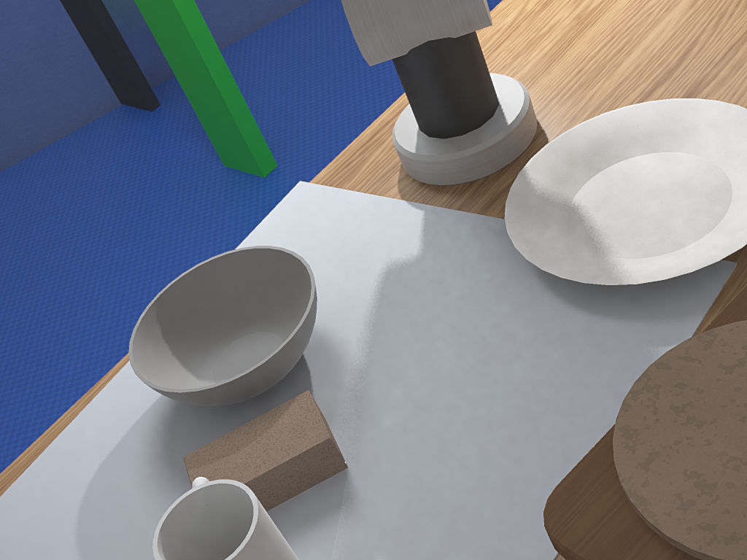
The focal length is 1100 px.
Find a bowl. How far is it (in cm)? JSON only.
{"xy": [227, 327], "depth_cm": 93.4}
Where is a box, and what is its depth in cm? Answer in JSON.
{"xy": [273, 453], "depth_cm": 76.9}
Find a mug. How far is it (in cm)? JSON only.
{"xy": [219, 526], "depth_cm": 69.8}
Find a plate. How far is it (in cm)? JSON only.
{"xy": [635, 194], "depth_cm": 88.4}
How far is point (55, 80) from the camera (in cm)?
318.3
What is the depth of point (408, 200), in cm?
99.5
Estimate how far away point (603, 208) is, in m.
0.885
